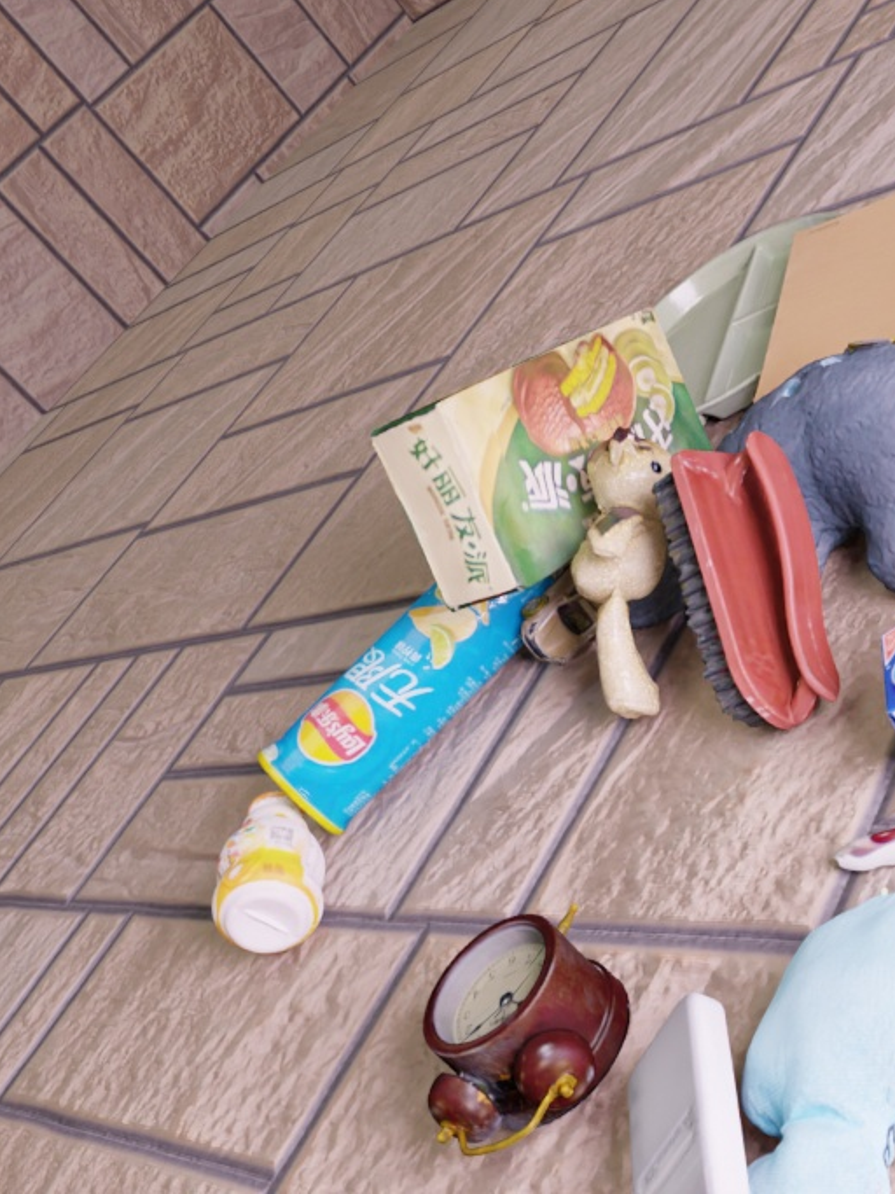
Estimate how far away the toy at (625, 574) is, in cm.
87.6
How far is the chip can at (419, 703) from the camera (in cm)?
100.1
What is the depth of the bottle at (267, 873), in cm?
95.3
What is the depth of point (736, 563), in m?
0.77
